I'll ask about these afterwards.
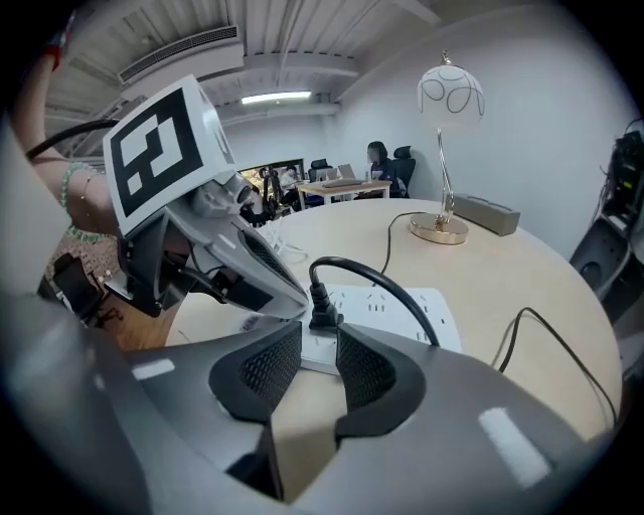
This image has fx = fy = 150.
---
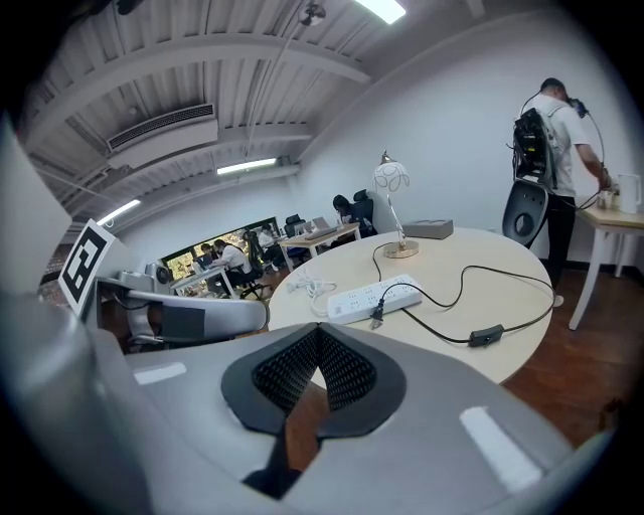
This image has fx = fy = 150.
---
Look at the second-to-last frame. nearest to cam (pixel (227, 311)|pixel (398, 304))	pixel (398, 304)
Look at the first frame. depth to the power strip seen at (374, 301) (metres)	0.14
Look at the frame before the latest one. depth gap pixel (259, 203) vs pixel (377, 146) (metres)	0.60
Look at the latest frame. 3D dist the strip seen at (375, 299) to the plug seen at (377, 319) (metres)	0.05
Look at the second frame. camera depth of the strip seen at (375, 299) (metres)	0.32
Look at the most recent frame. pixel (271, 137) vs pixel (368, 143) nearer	pixel (368, 143)
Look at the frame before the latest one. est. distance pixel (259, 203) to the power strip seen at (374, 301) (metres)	2.30
